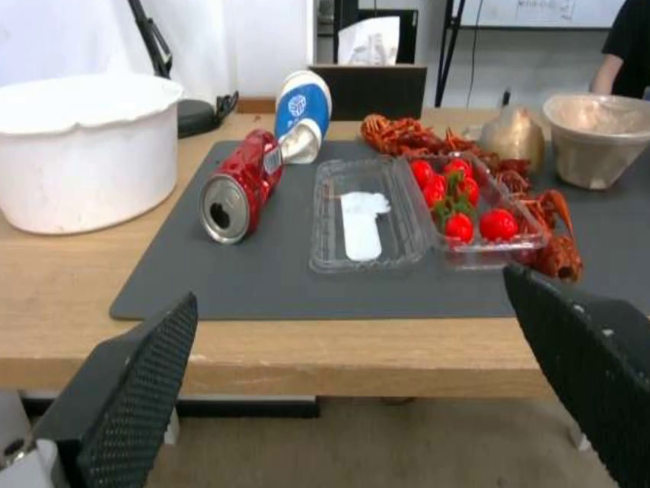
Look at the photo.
Q: red drink can visible?
A: yes
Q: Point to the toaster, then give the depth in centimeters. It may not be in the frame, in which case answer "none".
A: none
Q: What's the distance from my viewpoint to the tipped blue-and-white paper cup? It may not be in the frame, in which case answer "none".
A: around 57.0 cm
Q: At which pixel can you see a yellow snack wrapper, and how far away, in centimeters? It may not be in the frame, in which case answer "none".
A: none
Q: I'd like the distance from the camera to pixel column 183, row 205.
A: around 44.0 cm
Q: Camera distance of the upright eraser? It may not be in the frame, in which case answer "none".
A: none
